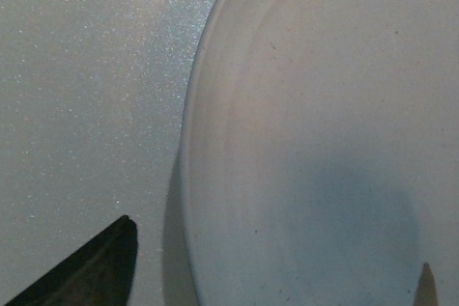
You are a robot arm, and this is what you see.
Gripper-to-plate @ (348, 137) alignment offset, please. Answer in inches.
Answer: 0.7 inches to the right; 0.5 inches up
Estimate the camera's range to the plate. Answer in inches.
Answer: 4.6 inches
